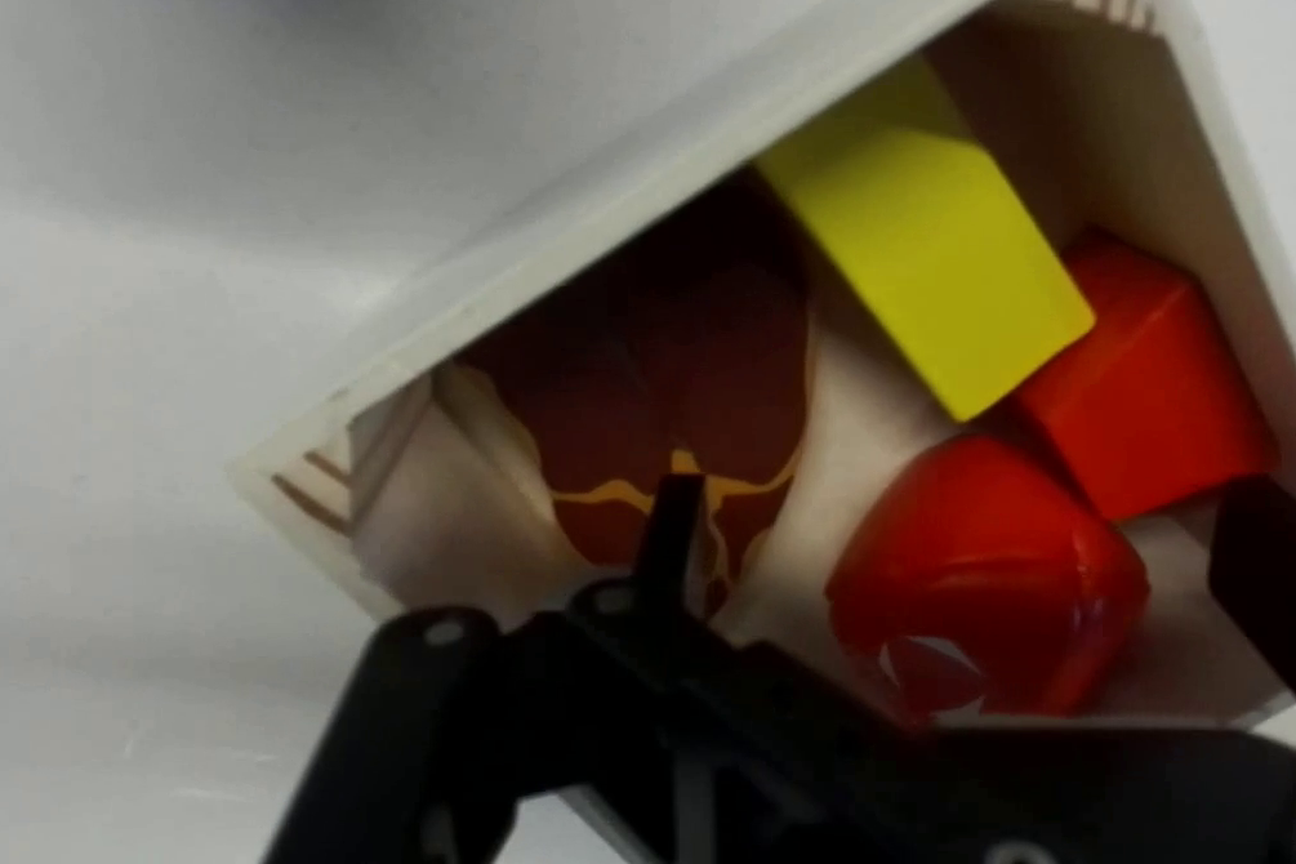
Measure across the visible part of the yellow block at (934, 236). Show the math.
True span ≈ 2.9 cm
Edge pixels: (856, 294), (1008, 183)
Span in the image = sqrt((1008 - 856)^2 + (294 - 183)^2) = 188 px
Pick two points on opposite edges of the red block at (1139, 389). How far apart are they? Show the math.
True span ≈ 3.4 cm
Edge pixels: (1065, 466), (1214, 312)
Span in the image = sqrt((1214 - 1065)^2 + (466 - 312)^2) = 214 px
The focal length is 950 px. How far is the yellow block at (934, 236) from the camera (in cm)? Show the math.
Depth = focal length * true span / span in the image = 950 * 2.9 / 188 = 14.7 cm
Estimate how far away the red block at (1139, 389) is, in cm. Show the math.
Depth = focal length * true span / span in the image = 950 * 3.4 / 214 = 15.1 cm
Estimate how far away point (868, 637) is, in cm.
16.5
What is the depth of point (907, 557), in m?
0.161
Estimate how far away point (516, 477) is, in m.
0.175
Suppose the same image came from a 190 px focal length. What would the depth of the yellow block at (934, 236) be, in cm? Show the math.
Depth = focal length * true span / span in the image = 190 * 2.9 / 188 = 2.9 cm
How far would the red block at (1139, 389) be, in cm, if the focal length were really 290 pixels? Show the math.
Depth = focal length * true span / span in the image = 290 * 3.4 / 214 = 4.6 cm
